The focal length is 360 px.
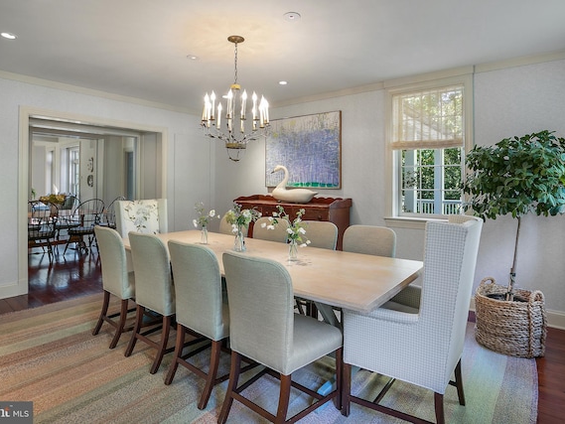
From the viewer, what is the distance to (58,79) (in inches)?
165

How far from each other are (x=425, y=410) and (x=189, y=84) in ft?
13.2

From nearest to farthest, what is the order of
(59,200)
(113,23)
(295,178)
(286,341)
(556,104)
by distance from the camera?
(286,341)
(113,23)
(556,104)
(295,178)
(59,200)

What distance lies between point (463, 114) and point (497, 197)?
121 cm

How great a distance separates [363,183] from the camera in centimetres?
443

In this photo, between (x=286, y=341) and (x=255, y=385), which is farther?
(x=255, y=385)

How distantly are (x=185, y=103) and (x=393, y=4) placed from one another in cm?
375

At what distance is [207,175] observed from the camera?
6146 mm

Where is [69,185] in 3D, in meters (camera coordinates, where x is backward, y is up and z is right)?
(-9.33, 0.69, -5.51)

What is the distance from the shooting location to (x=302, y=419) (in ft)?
6.45

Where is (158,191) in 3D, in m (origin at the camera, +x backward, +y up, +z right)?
(-5.71, 0.33, -1.96)

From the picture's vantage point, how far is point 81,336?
3.04 meters

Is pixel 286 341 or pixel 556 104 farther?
pixel 556 104

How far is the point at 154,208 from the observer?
404cm

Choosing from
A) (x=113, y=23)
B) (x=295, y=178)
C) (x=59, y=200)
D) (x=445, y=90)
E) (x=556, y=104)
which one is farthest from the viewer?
(x=59, y=200)

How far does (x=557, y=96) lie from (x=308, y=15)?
2401 mm

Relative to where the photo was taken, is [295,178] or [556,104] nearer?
[556,104]

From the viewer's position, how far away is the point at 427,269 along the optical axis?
168cm

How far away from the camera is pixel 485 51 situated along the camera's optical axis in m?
3.24

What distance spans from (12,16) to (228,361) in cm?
296

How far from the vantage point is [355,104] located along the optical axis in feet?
14.6

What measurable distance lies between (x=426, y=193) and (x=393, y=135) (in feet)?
2.50

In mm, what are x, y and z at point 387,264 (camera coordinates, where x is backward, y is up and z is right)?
(-2392, -348, 695)
